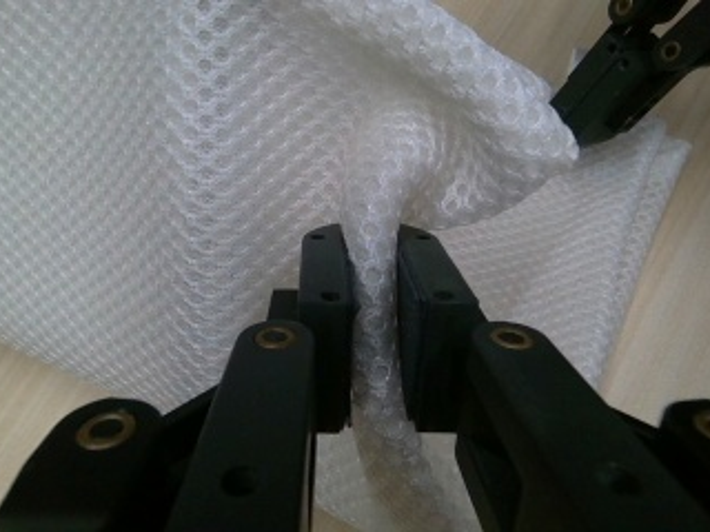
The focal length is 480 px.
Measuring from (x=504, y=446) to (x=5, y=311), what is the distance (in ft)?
0.513

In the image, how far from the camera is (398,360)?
9.3 centimetres

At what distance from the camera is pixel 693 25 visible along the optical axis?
12.9 centimetres

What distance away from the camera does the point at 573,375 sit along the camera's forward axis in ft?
0.215

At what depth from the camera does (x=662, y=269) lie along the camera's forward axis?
0.561ft

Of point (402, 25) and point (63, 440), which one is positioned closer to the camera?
point (63, 440)

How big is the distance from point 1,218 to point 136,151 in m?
0.057

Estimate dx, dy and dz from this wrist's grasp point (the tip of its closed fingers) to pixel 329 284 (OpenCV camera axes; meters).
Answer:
(-0.009, 0.001, -0.027)

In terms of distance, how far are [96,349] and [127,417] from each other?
0.096m

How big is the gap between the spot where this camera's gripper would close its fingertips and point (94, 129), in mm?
77

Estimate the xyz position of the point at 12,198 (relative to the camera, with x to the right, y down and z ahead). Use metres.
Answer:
(-0.097, -0.019, 0.131)

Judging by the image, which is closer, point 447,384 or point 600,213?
point 447,384

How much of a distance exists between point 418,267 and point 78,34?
0.091m

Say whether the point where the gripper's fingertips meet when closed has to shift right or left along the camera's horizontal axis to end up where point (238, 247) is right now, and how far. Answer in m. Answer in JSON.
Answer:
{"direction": "left", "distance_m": 0.033}

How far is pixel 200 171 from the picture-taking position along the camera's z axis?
109mm

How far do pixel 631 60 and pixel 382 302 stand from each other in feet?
0.361

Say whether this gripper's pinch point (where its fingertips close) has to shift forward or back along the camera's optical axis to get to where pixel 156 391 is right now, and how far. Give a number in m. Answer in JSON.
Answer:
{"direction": "forward", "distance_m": 0.027}

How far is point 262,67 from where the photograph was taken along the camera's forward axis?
3.86 inches

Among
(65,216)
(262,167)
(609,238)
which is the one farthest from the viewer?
(609,238)

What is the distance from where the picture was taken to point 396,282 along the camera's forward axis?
0.314ft

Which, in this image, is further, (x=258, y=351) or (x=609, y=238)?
(x=609, y=238)

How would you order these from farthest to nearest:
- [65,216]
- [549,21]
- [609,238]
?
[549,21] > [609,238] > [65,216]

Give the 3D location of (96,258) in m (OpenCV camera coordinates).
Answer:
(-0.072, -0.002, 0.130)

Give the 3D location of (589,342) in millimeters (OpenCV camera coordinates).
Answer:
(75, 25, 158)

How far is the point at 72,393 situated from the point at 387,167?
0.451 ft

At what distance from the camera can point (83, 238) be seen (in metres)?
0.129

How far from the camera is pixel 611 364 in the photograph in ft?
0.524
